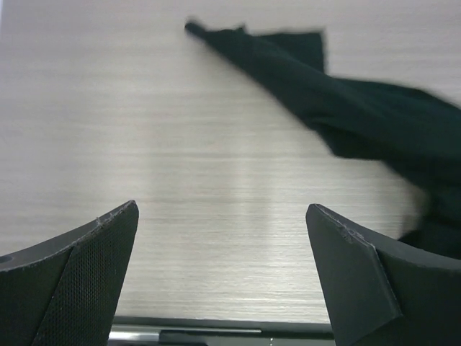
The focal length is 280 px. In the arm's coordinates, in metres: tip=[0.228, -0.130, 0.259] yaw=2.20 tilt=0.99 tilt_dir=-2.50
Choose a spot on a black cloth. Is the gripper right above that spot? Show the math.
Black cloth: pixel (400, 126)
Where the gripper would land: (231, 207)
Error right in the picture ≈ 0.230 m
Error up in the picture ≈ 0.106 m
Picture right, in the arm's axes = (cos(yaw), sin(yaw)) = (cos(2.20), sin(2.20)) = (-0.589, 0.808)
Picture up, in the arm's axes = (-sin(yaw), cos(yaw)) = (-0.808, -0.589)
Move = error right × picture right + error up × picture up = 0.230 × (-0.589, 0.808) + 0.106 × (-0.808, -0.589) = (-0.221, 0.123) m
New position = tip + move = (0.228, -0.130) + (-0.221, 0.123) = (0.007, -0.007) m
Distance to move = √((-0.221)² + 0.123²) = 0.253 m
Lined up (within 0.02 m)? 0.253 ≥ 0.02, so no
